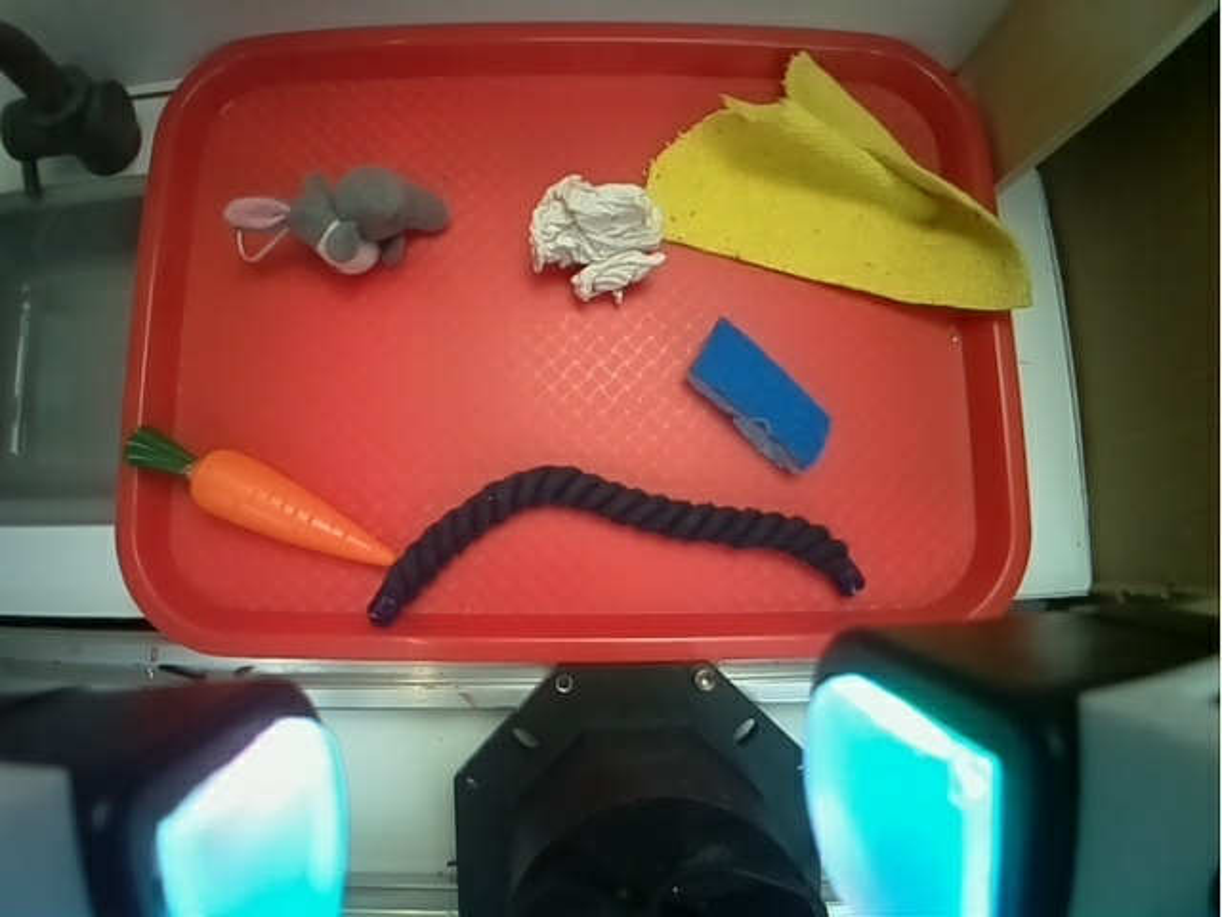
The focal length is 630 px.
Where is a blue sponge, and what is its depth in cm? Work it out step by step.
Position in the image: (762, 396)
Opposite edges: (703, 344), (819, 457)
Size in the image = sqrt((819 - 703)^2 + (457 - 344)^2) = 162 px
Actual size ≈ 7.1 cm
Distance from the camera = focal length * actual size / size in the image = 630 * 7.1 / 162 = 27.6 cm
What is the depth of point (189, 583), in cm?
27.6
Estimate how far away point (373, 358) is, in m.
0.284
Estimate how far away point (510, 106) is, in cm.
29.3
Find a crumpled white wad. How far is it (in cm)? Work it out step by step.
Position in the image: (596, 234)
Opposite edges: (529, 235), (660, 243)
Size in the image = sqrt((660 - 529)^2 + (243 - 235)^2) = 131 px
Actual size ≈ 5.4 cm
Distance from the camera = focal length * actual size / size in the image = 630 * 5.4 / 131 = 26.0 cm
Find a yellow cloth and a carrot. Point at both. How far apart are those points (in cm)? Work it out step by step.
Yellow cloth: pixel (820, 191), depth ≈ 28.0 cm
Carrot: pixel (277, 499), depth ≈ 26.2 cm
Gap across the image ≈ 27.4 cm
Depth gap = 28.0 - 26.2 = 1.8 cm
Straight-line distance = sqrt(gap across the image^2 + depth gap^2) = sqrt(27.4^2 + 1.8^2) = 27.5 cm
